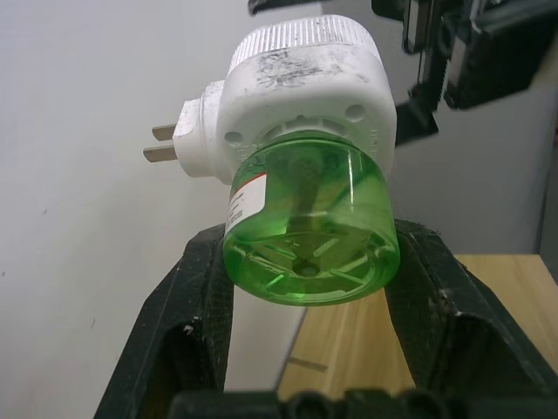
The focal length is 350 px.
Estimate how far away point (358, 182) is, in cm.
7.6
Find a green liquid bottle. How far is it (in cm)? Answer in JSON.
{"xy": [310, 239], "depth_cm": 7.2}
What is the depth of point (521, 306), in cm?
40.0
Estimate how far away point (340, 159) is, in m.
0.078
